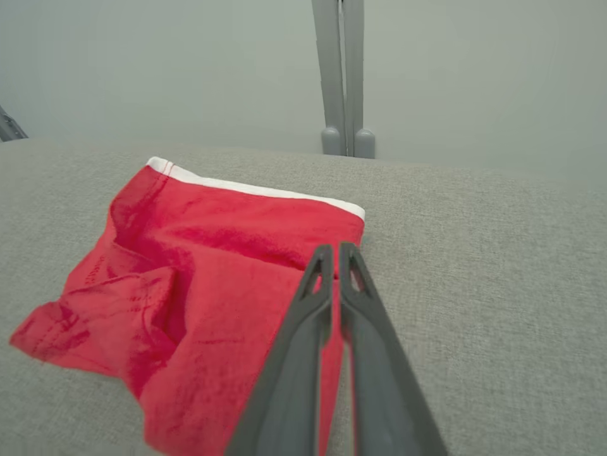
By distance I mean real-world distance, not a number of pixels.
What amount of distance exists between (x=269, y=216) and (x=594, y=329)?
204 millimetres

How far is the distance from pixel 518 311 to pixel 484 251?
4.8 centimetres

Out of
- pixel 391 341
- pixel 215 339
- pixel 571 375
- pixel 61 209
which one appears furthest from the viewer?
pixel 61 209

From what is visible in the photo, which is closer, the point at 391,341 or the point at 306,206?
the point at 391,341

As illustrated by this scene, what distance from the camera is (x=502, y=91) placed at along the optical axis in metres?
0.462

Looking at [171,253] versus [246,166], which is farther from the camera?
[246,166]

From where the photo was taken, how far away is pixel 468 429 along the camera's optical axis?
144 mm

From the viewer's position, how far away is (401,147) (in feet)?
1.949

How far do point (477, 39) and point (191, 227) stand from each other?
47.9cm

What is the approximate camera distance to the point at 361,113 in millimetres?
572

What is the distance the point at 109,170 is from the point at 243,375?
0.315 metres

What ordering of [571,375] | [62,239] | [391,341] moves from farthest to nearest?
1. [62,239]
2. [571,375]
3. [391,341]

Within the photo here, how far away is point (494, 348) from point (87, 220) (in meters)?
0.334

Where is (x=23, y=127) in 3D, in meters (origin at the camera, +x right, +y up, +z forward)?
(-0.847, 0.303, 0.958)

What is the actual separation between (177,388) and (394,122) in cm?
55.2

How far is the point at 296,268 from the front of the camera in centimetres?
17.6

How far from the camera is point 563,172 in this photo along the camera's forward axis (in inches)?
20.30

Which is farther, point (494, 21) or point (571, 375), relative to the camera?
point (494, 21)

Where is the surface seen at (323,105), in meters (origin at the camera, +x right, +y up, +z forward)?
(0.037, 0.230, 0.584)

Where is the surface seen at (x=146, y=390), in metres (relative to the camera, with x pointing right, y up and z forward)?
(-0.063, -0.065, 0.127)

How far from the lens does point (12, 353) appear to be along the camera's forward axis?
0.206 m

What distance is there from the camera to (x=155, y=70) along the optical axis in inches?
25.55

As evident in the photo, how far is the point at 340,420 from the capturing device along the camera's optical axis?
151mm
